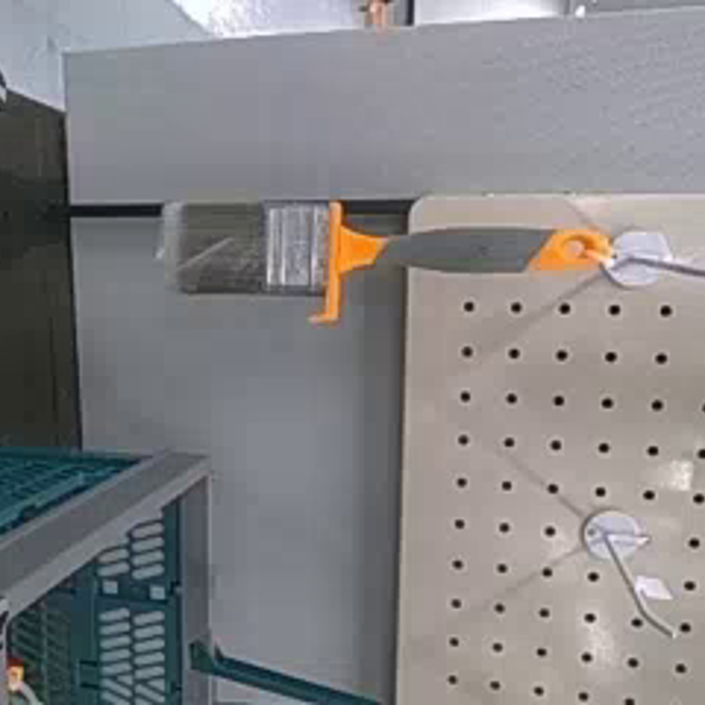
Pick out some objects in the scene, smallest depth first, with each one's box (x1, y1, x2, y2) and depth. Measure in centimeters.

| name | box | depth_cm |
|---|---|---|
| orange and gray paintbrush | [162, 203, 611, 323] | 36.1 |
| teal plastic crate | [9, 505, 185, 705] | 40.3 |
| white hook | [585, 511, 679, 637] | 40.7 |

